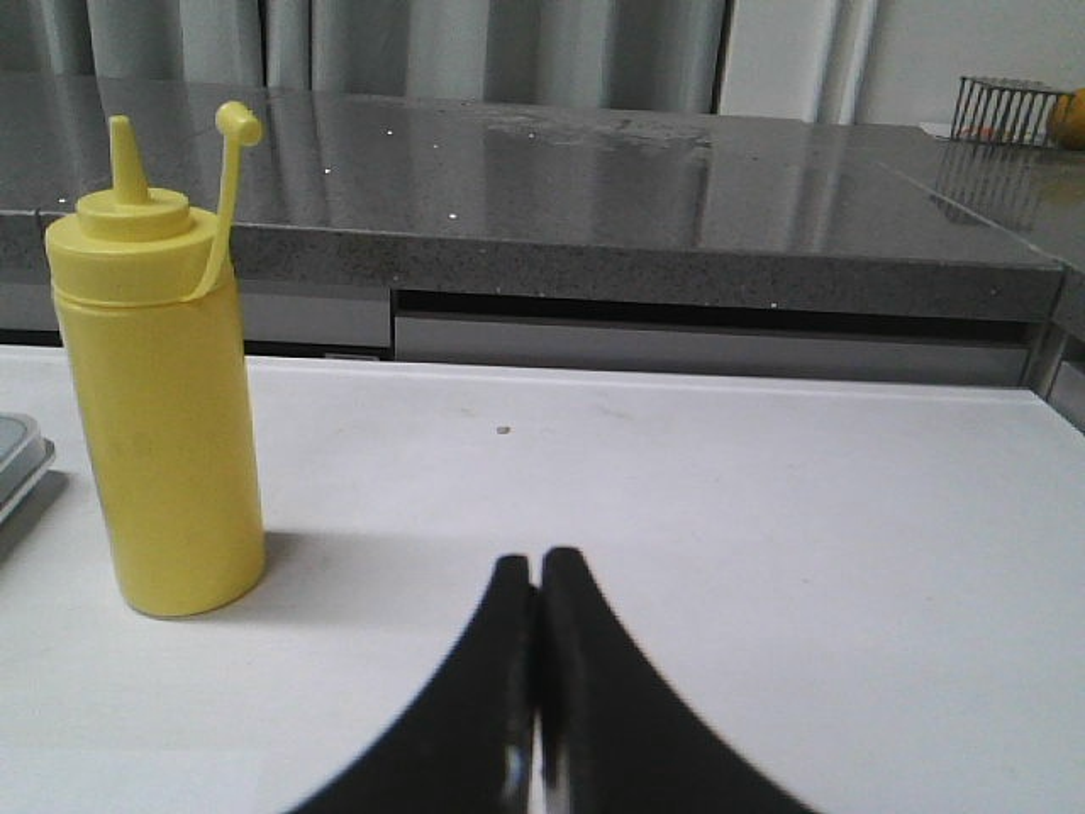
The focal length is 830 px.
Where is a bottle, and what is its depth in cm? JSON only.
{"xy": [144, 287], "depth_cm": 29.6}
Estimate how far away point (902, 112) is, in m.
1.094
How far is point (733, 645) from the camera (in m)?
0.364
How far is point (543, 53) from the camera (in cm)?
112.6
